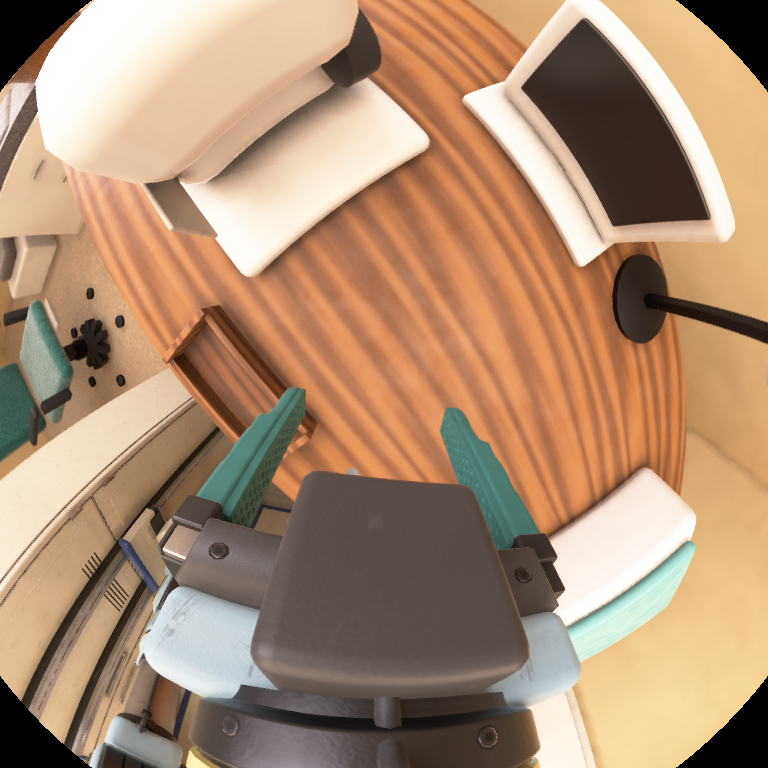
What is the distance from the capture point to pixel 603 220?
272 mm

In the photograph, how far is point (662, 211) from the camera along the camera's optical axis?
0.164m

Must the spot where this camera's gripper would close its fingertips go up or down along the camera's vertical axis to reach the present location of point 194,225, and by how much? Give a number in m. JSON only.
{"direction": "up", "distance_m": 0.164}

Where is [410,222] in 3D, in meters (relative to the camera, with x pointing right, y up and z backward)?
(0.034, 0.207, -0.332)

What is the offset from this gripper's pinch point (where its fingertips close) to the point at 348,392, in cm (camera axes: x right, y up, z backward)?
(-4.5, 0.4, -24.5)

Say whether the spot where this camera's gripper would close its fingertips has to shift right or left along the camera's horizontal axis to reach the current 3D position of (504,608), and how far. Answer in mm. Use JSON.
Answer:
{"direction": "right", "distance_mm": 20}

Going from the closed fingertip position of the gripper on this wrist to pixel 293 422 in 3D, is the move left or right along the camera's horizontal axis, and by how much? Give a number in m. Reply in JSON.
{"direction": "left", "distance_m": 0.039}

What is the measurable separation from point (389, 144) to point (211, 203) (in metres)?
0.238

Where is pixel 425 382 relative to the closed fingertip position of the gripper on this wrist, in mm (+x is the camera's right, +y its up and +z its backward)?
(64, 18, -241)

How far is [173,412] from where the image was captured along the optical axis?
0.585 m

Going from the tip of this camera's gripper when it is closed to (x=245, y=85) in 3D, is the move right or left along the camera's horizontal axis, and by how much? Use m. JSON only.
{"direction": "left", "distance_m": 0.085}

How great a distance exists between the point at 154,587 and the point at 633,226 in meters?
1.022

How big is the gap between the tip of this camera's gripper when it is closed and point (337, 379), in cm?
24.6

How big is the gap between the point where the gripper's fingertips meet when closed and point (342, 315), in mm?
238

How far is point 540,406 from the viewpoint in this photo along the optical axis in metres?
0.424

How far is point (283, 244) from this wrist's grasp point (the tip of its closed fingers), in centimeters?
26.5

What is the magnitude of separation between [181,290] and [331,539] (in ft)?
1.539

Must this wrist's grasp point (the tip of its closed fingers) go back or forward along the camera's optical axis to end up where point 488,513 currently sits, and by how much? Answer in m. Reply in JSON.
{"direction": "back", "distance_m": 0.079}

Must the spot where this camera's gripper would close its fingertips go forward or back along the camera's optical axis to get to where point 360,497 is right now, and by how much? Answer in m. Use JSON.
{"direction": "back", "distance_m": 0.125}

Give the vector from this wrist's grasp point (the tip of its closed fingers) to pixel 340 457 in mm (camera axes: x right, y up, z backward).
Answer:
(-64, -102, -284)
